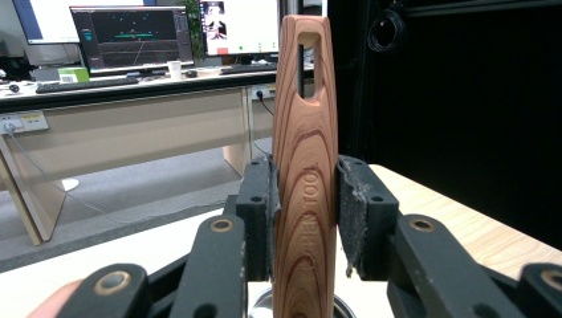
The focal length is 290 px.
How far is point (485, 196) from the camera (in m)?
1.176
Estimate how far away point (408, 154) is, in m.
1.465
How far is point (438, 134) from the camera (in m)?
1.299
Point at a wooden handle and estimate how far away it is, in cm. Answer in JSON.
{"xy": [305, 123], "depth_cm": 9.7}
